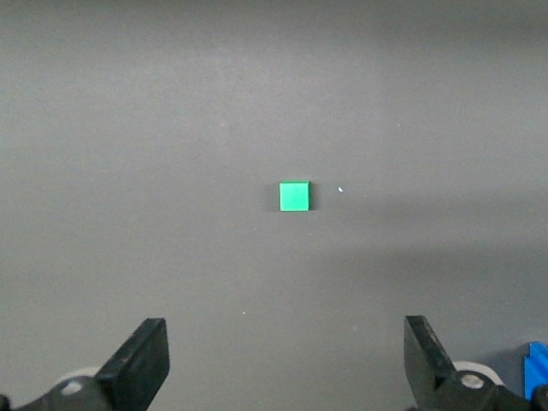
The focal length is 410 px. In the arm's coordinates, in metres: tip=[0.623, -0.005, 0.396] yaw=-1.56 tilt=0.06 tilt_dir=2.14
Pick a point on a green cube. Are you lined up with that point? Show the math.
Green cube: pixel (294, 193)
Going straight down, the gripper lands at: (319, 201)
Offset right in the picture ≈ -0.031 m
Offset up in the picture ≈ 0.015 m
Picture right, in the arm's axes = (cos(yaw), sin(yaw)) = (cos(-1.56), sin(-1.56)) = (0.011, -1.000)
Picture up, in the arm's axes = (-sin(yaw), cos(yaw)) = (1.000, 0.011)
Move = offset right × picture right + offset up × picture up = -0.031 × (0.011, -1.000) + 0.015 × (1.000, 0.011) = (0.015, 0.031) m
New position = tip + move = (0.623, -0.005) + (0.015, 0.031) = (0.638, 0.026) m
Distance to move = √(0.015² + 0.031²) = 0.034 m
Lined up (within 0.02 m)? 0.034 ≥ 0.02, so no
